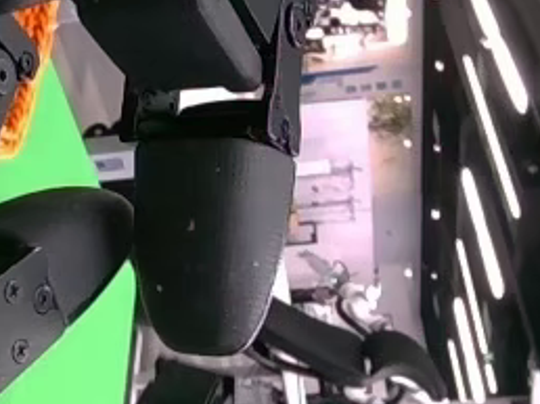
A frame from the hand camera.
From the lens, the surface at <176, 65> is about 0.13 meters away.
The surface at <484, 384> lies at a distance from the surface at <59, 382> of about 6.91 meters.
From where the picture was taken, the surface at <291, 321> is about 2.14 meters away.
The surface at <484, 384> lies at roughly 7.16 meters from the camera.
